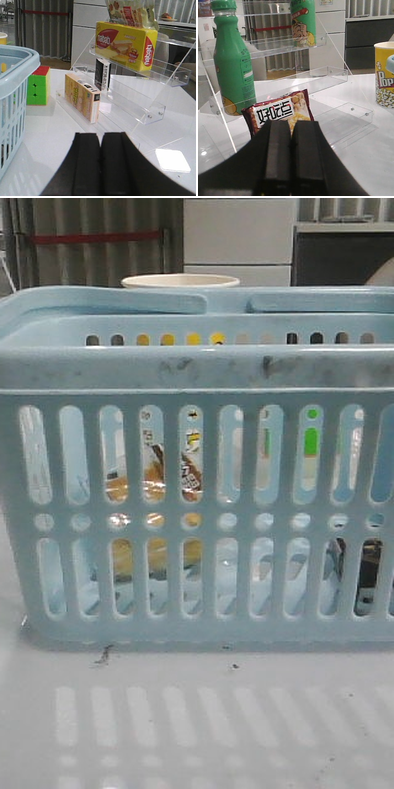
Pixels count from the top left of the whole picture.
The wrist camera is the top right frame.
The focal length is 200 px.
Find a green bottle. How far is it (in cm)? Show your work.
Pixel: (232, 65)
Edges: (213, 59), (249, 54)
Size in pixels = √((249 - 213)² + (59 - 54)²) = 36 px
Actual size ≈ 6.4 cm
Distance from the camera = focal length × actual size / size in pixels = 200 × 6.4 / 36 = 35.6 cm
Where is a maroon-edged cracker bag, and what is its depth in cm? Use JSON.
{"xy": [277, 111], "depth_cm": 37.4}
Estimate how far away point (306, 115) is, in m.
0.412
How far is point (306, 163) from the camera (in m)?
0.074
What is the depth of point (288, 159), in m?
0.081
